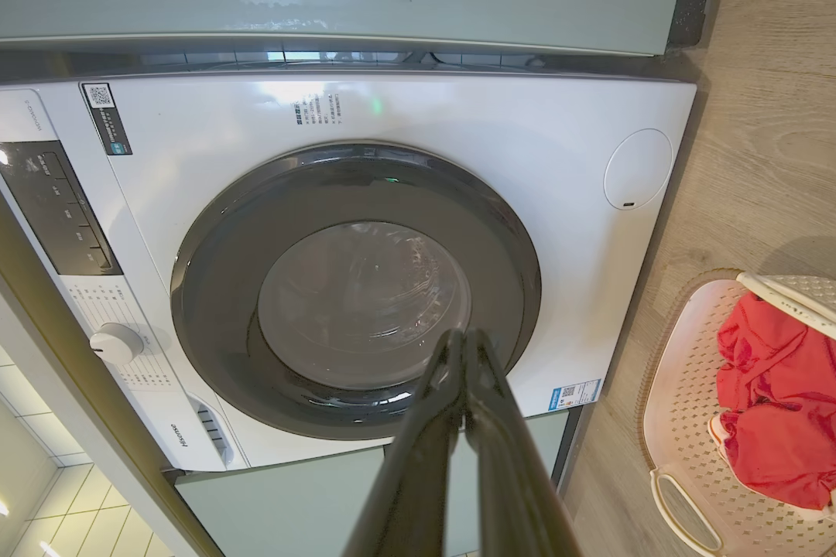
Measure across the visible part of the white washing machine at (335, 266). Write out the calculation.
True size ≈ 81.1 cm
Opposite edges: (53, 278), (644, 254)
Apparent size = √((644 − 53)² + (278 − 254)²) = 591 px
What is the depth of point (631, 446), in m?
0.747
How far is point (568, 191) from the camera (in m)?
0.525
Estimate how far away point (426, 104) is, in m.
0.431
